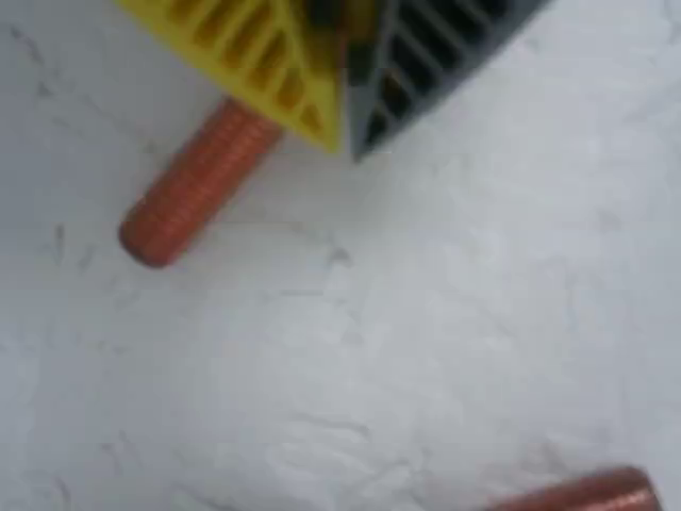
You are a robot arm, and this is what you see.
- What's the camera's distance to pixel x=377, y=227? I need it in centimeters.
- It's roughly 14.6 cm from the lens.
